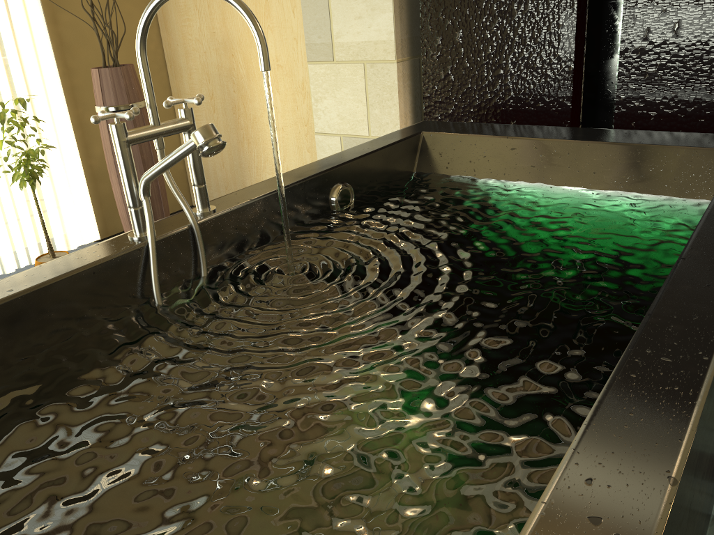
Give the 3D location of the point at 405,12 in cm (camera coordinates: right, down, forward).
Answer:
(19, -97, 243)

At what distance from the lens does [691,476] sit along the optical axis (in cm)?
64

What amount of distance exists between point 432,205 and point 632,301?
0.67 metres

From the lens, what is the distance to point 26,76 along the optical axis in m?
3.05

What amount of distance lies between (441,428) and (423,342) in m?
0.22

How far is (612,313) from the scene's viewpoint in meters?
1.03

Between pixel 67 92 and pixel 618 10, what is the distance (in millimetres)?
2690

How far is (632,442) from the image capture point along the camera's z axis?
1.90 feet

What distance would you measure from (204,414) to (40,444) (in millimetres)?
221

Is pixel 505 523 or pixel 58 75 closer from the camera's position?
pixel 505 523

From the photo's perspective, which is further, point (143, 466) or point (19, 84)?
point (19, 84)

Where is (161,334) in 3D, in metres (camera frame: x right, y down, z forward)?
(-0.34, 0.13, 1.08)

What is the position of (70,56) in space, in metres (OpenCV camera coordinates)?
(-1.51, -1.07, 3.26)

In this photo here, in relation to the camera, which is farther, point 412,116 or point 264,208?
point 412,116

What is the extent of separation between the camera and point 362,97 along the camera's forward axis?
8.50 feet

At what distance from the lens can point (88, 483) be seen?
75 cm

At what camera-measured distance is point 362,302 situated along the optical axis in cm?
113

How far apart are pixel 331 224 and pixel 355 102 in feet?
3.93

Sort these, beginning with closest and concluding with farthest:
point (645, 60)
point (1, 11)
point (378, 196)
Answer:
1. point (378, 196)
2. point (645, 60)
3. point (1, 11)

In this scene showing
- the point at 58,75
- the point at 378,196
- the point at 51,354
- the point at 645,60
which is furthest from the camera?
the point at 58,75

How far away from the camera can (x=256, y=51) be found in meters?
3.28

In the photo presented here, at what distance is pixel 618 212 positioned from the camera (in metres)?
1.48

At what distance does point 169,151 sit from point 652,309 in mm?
3507
